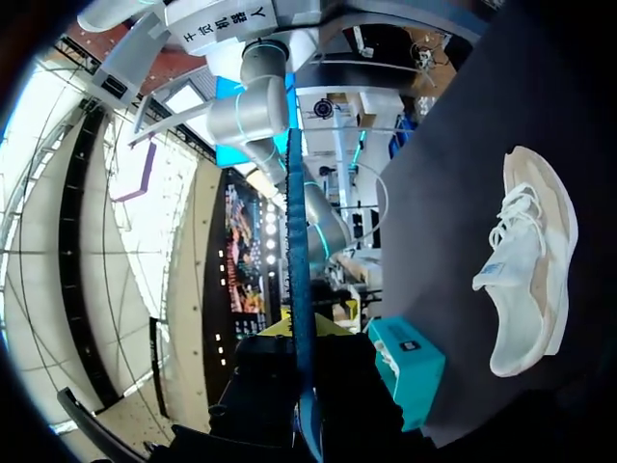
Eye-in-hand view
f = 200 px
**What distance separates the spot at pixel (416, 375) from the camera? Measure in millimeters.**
368 mm

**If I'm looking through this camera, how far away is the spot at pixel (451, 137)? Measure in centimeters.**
33.4 cm

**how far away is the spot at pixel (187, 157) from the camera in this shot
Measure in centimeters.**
466.2 cm

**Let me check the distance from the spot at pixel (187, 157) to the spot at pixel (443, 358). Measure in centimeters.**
616.5 cm

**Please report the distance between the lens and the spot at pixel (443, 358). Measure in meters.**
0.367 m

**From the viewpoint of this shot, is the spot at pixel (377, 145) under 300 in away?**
Yes

